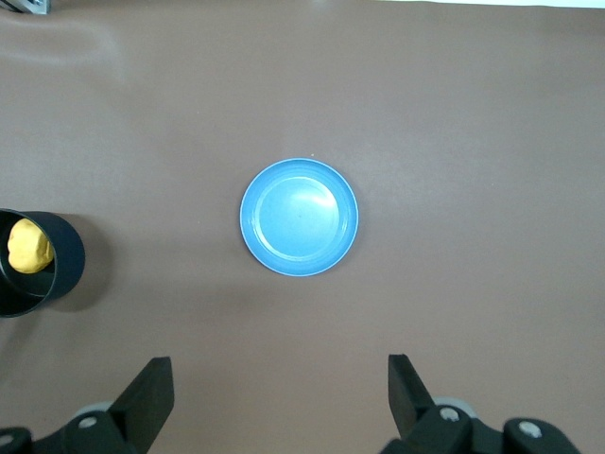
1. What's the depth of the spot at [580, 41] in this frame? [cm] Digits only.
60.8
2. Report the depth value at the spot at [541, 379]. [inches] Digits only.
25.4
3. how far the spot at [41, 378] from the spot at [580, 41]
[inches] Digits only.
43.6
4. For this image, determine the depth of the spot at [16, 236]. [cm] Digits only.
58.9
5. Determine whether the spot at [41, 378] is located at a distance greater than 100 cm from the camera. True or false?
false
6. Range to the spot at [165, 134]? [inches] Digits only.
24.7
